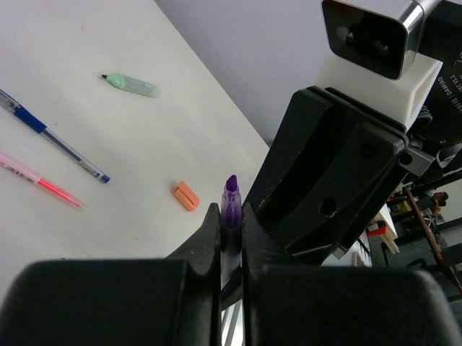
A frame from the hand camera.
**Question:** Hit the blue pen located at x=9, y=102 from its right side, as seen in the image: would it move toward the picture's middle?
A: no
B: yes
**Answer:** A

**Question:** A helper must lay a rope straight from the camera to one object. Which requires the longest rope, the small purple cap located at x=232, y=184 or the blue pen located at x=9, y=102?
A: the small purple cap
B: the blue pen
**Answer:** B

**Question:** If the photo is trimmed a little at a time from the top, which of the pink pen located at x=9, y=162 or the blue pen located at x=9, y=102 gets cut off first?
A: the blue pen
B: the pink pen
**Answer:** A

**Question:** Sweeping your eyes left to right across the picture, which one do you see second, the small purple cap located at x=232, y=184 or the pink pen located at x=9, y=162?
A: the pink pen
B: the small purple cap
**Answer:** B

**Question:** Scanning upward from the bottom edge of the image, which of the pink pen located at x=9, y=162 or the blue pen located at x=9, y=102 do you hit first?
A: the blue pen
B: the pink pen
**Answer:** B

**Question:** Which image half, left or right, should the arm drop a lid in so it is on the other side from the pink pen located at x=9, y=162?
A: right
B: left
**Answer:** A

